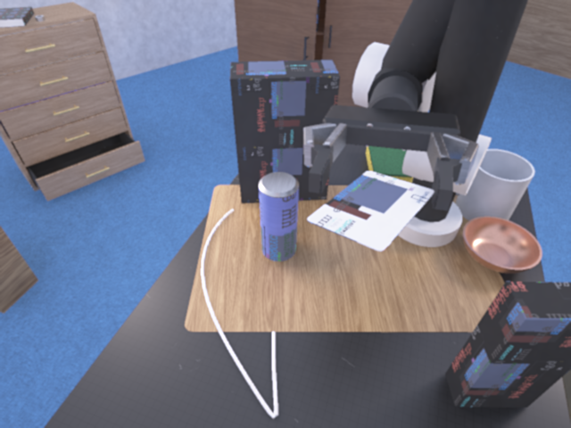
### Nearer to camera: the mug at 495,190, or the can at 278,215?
The can.

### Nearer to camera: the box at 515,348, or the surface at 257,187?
The box at 515,348.

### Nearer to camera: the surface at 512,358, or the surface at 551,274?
The surface at 512,358.

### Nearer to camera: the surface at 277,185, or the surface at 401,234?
The surface at 277,185.

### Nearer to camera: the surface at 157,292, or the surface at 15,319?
The surface at 157,292.

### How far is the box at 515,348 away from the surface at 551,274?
155.7 centimetres.

